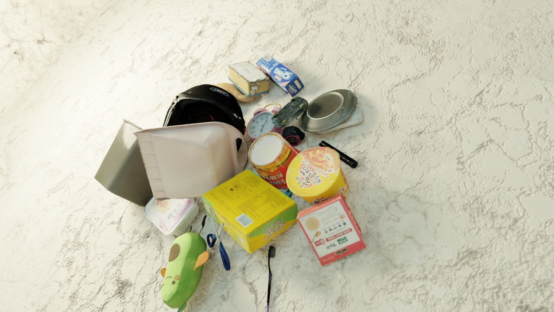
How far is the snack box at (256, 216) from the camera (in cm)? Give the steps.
Edge pixels: (224, 231), (281, 192)
Real size: about 17.7 cm
Size in pixels = sqrt((281 - 224)^2 + (231 - 192)^2) = 69 px
Focal length: about 400 px
Distance from the camera = focal length * real size / size in pixels = 400 * 17.7 / 69 = 102.6 cm
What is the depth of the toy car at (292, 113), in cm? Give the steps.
Edge pixels: (274, 126), (305, 99)
Real size: about 11.7 cm
Size in pixels = sqrt((305 - 274)^2 + (126 - 99)^2) = 41 px
Distance from the camera = focal length * real size / size in pixels = 400 * 11.7 / 41 = 114.1 cm
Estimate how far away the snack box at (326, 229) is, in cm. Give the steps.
Edge pixels: (317, 203), (344, 257)
Real size: about 13.5 cm
Size in pixels = sqrt((344 - 317)^2 + (257 - 203)^2) = 60 px
Distance from the camera = focal length * real size / size in pixels = 400 * 13.5 / 60 = 90.0 cm
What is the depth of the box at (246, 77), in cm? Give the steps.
Edge pixels: (233, 63), (263, 93)
Real size: about 14.4 cm
Size in pixels = sqrt((263 - 233)^2 + (93 - 63)^2) = 42 px
Distance from the camera = focal length * real size / size in pixels = 400 * 14.4 / 42 = 137.1 cm
